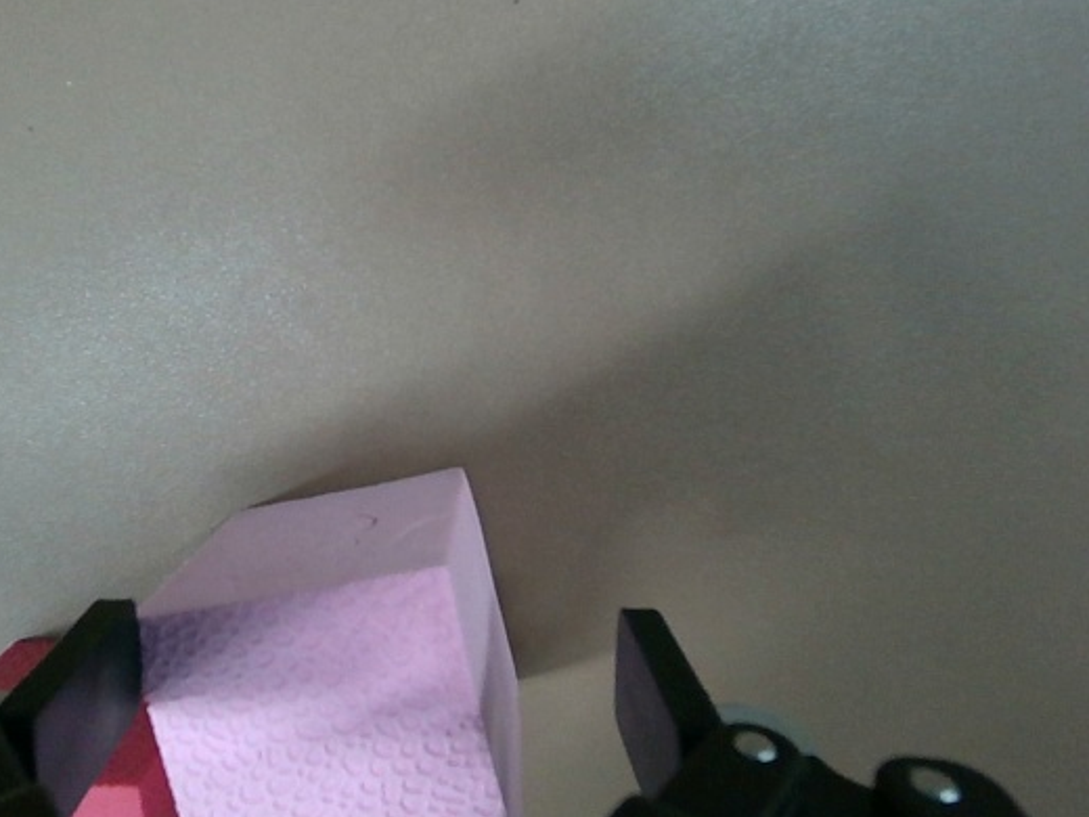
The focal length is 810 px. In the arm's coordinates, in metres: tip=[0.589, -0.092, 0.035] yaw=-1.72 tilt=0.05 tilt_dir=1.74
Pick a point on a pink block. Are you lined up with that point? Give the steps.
Pink block: pixel (340, 709)
Where the gripper would land: (378, 649)
Offset right in the picture ≈ -0.004 m
Offset up in the picture ≈ -0.001 m
Picture right, in the arm's axes = (cos(yaw), sin(yaw)) = (cos(-1.72), sin(-1.72)) = (-0.149, -0.989)
Picture up, in the arm's axes = (-sin(yaw), cos(yaw)) = (0.989, -0.149)
Move = offset right × picture right + offset up × picture up = -0.004 × (-0.149, -0.989) + (-0.001) × (0.989, -0.149) = (0.000, 0.004) m
Goal = tip + move = (0.589, -0.092) + (0.000, 0.004) = (0.589, -0.088) m
Length of the move = √(0.000² + 0.004²) = 0.004 m
Lined up (within 0.02 m)? 0.004 < 0.02, so yes
